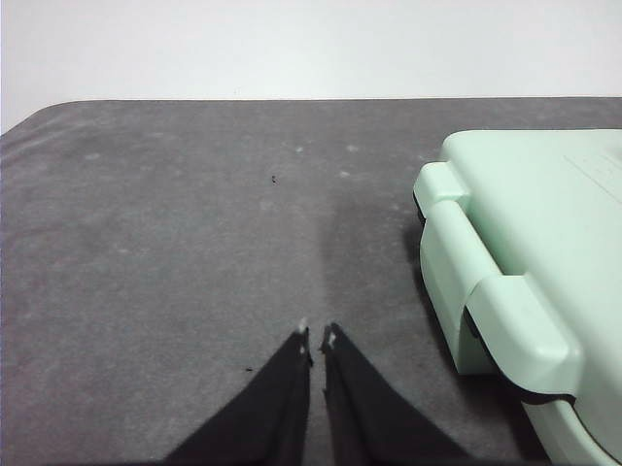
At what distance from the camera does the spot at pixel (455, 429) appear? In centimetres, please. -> 22.6 centimetres or so.
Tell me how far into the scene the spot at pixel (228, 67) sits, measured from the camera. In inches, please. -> It's roughly 26.1 inches from the lens.
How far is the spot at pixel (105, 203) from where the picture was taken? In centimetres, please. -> About 41.4 centimetres.
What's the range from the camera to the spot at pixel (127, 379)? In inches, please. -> The depth is 9.9 inches.
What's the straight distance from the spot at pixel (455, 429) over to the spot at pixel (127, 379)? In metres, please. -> Just about 0.180 metres.
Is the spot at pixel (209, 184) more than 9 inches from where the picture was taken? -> yes
